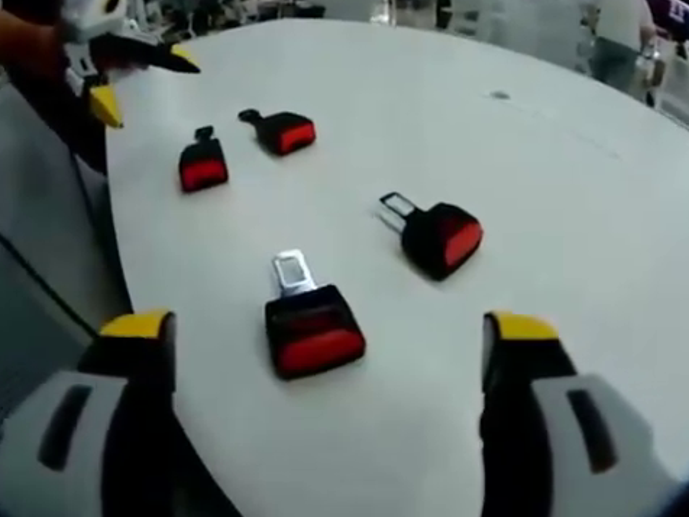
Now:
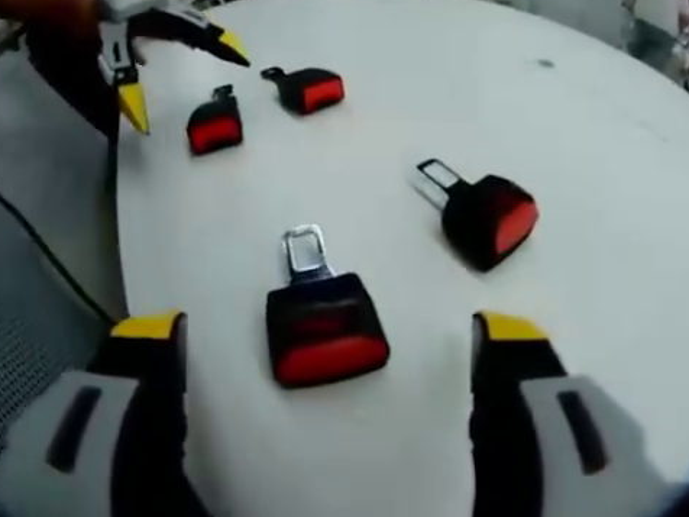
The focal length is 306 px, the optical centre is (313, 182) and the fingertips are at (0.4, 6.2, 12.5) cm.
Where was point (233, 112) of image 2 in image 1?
[218, 154]
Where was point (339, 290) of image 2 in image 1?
[321, 298]
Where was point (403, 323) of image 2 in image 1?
[374, 324]
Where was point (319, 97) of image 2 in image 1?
[294, 140]
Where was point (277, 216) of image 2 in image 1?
[263, 244]
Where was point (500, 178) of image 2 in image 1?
[449, 205]
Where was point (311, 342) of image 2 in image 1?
[303, 338]
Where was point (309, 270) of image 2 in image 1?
[295, 285]
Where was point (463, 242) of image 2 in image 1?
[420, 258]
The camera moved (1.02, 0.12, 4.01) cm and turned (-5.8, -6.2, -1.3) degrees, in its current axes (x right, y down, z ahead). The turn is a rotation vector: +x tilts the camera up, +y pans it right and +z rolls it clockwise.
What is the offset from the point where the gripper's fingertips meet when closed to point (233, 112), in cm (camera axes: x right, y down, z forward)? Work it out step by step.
Same point in image 1: (218, 154)
Lens distortion: small
Corrected for the turn = (218, 154) rotated by (5.8, 6.2, 1.3) degrees = (253, 122)
Disparity in x = 253 − 233 = 20 px
Pixels from centre = 253 − 313 = -60 px
Depth = (focal length × move right − pixels from centre × move ahead) / disparity = (306 × 1.02 − (-60) × 4.01) / 20 = (312.12 − (-240.6)) / 20 = 552.72 / 20 = 27.6 cm
Right of the camera ≈ -7.5 cm
Down from the camera ≈ -6.6 cm
From the fingertips = (right, down, depth) − fingertips = (-7.5, -6.6, 27.6) − (0.4, 6.2, 12.5) = (-7.9, -12.8, 15.1) cm
Would closing now pinch that exact spot? no
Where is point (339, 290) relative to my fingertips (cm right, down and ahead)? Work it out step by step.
Same point in image 1: (321, 298)
Lens distortion: too large to triangulate
Depth ≈ 13.1 cm
Right of the camera ≈ 1.2 cm
Down from the camera ≈ 4.8 cm
From the fingertips = (right, down, depth) − fingertips = (1.2, 4.8, 13.1) − (0.4, 6.2, 12.5) = (0.8, -1.4, 0.6) cm
Would closing now pinch that exact spot? maybe
